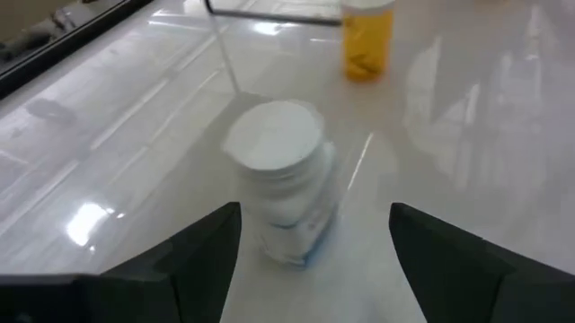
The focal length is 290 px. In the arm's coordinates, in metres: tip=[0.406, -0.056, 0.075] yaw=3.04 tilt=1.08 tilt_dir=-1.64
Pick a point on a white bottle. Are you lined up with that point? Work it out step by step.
White bottle: pixel (280, 152)
Going straight down, the gripper lands at: (317, 289)
Gap right in the image ≈ -0.013 m
Gap up in the image ≈ 0.023 m
Image right, in the arm's axes = (cos(yaw), sin(yaw)) = (cos(3.04), sin(3.04)) = (-0.995, 0.101)
Image up, in the arm's axes = (-sin(yaw), cos(yaw)) = (-0.101, -0.995)
Move = gap right * image right + gap up * image up = -0.013 * (-0.995, 0.101) + 0.023 * (-0.101, -0.995) = (0.011, -0.024) m
Goal = tip + move = (0.406, -0.056) + (0.011, -0.024) = (0.417, -0.080) m
Length of the move = sqrt(0.011^2 + (-0.024)^2) = 0.026 m
Lined up (within 0.02 m)? 0.026 >= 0.02, so no
